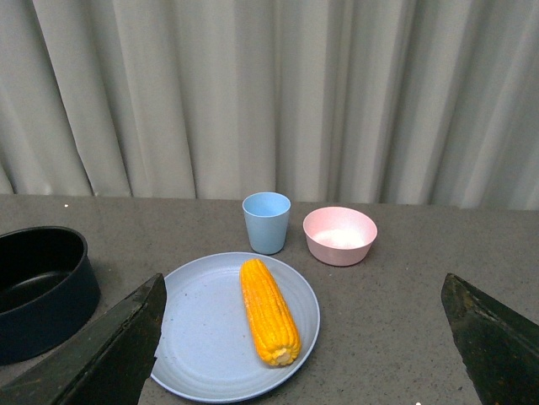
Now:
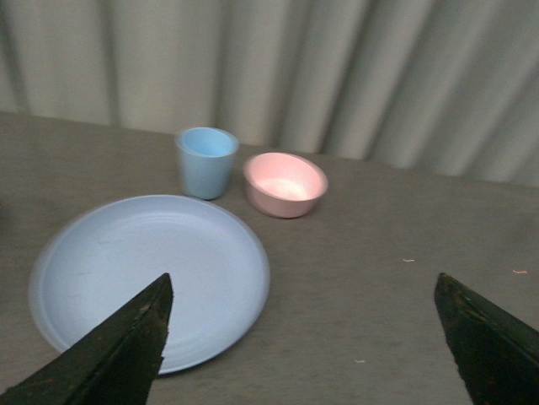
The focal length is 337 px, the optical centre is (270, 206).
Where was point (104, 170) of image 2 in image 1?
[186, 235]
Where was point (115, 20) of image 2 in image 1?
[191, 118]
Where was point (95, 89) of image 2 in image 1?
[179, 171]
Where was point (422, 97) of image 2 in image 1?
[473, 137]
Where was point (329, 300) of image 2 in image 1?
[385, 343]
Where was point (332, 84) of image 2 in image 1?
[377, 139]
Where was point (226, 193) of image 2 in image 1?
[287, 247]
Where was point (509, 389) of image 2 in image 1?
on the gripper
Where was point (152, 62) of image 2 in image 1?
[221, 144]
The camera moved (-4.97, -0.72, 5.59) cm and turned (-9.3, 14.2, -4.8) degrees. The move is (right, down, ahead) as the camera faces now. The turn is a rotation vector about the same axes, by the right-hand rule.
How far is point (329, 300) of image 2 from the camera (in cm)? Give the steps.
In image 1: (385, 343)
Lens distortion: small
Corrected for the turn = (385, 343) rotated by (9.3, -14.2, 4.8) degrees = (286, 283)
Disparity in x = 286 - 329 = -43 px
Pixels from centre = 286 - 270 = 16 px
Depth = (focal length * move right - pixels from centre * move ahead) / disparity = (337 * (-4.97) - 16 * 5.59) / (-43) = (-1674.89 - 89.44) / (-43) = -1764.33 / (-43) = 41.0 cm
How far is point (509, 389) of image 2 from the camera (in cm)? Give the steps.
In image 1: it moves with the camera, so can't triangulate
Depth: about 7.3 cm
